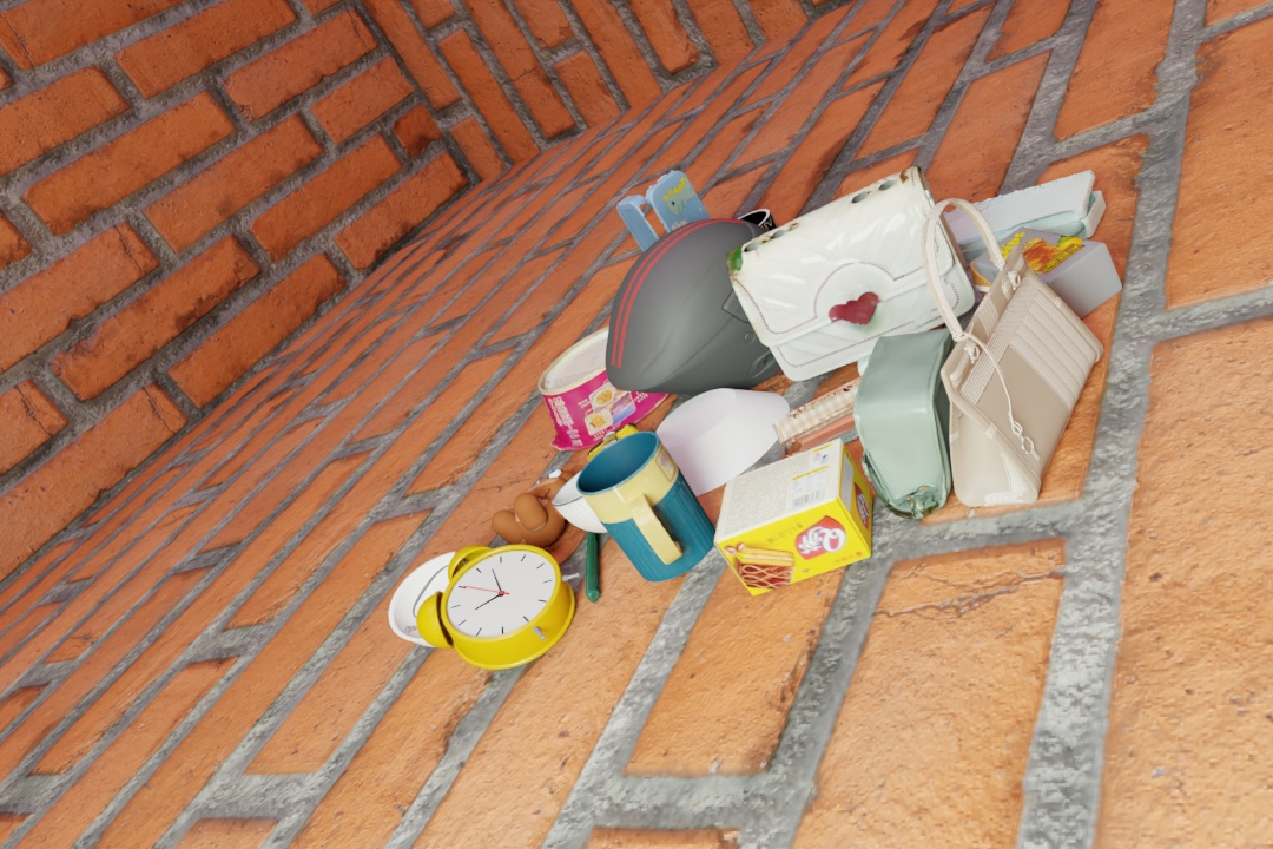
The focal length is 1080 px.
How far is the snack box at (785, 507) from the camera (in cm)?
84.2
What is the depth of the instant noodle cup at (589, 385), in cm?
130.2
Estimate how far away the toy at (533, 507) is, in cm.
111.6
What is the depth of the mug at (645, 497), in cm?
91.8
